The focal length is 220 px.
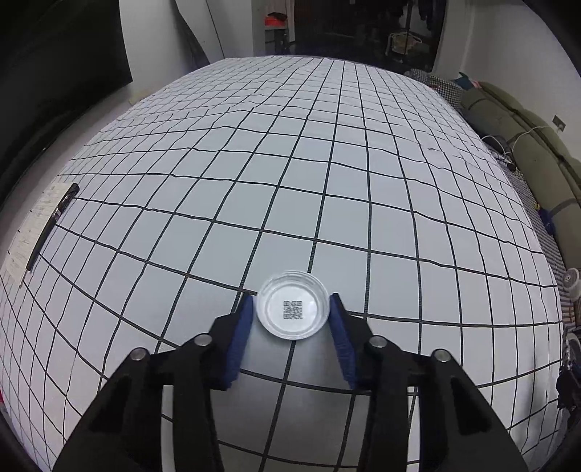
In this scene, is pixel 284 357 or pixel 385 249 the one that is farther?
pixel 385 249

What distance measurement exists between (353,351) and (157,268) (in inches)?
5.45

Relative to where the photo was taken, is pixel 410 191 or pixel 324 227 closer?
pixel 324 227

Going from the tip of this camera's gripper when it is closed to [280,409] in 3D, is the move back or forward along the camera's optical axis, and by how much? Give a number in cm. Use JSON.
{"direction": "back", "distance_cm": 3.6}

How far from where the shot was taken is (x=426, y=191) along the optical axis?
7.46 inches

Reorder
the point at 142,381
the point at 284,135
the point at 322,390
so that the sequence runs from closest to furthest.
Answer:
the point at 142,381
the point at 322,390
the point at 284,135

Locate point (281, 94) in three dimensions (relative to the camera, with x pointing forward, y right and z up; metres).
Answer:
(0.327, -0.016, 0.259)

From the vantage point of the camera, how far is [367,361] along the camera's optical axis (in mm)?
71

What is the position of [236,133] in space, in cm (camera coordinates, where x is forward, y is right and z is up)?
(24.1, -6.6, 13.3)

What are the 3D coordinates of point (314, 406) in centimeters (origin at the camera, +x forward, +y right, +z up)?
(9.5, 1.2, -8.7)

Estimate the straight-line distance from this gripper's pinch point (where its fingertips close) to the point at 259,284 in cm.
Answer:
2.2

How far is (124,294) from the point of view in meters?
0.126

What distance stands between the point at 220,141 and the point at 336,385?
0.259m

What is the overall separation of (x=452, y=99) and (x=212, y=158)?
4.852ft

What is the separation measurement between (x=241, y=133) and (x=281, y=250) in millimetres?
172

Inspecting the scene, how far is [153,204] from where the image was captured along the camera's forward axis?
17.5cm

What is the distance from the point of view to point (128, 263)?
0.141m

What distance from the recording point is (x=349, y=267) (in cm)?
14.3

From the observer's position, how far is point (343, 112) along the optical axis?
287 mm

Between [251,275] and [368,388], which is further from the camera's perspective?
[251,275]

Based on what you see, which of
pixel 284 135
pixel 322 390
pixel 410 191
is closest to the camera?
pixel 322 390

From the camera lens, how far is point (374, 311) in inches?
4.96

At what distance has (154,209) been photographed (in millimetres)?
172

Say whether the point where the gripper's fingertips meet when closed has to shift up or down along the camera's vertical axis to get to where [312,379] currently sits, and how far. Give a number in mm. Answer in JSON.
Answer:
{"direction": "down", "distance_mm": 39}

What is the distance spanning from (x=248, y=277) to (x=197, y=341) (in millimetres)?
66

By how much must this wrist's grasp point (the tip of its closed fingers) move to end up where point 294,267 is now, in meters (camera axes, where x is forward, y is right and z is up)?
(0.013, 0.002, 0.019)

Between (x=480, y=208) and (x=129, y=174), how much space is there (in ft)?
1.354
